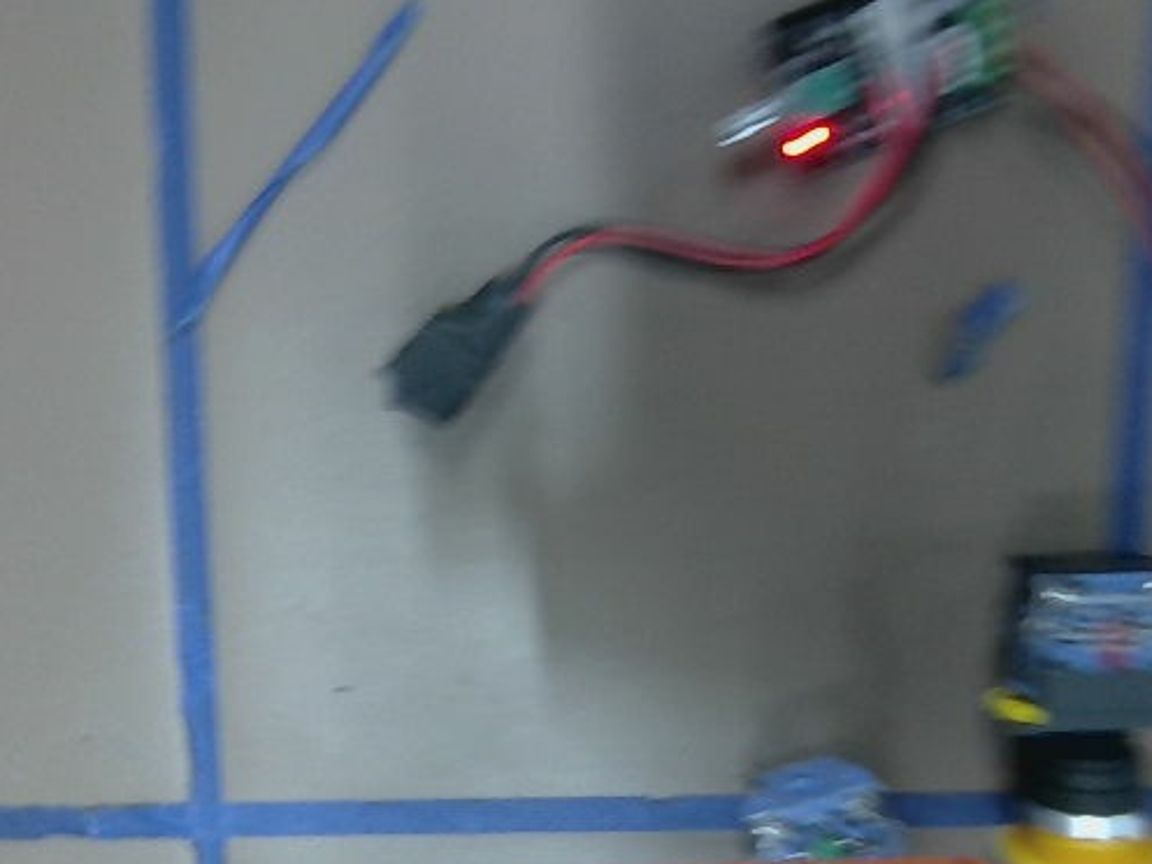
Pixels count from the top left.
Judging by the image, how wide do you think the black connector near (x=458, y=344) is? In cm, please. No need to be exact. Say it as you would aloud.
Two centimetres.
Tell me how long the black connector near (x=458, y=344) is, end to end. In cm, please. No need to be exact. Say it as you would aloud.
Four centimetres.
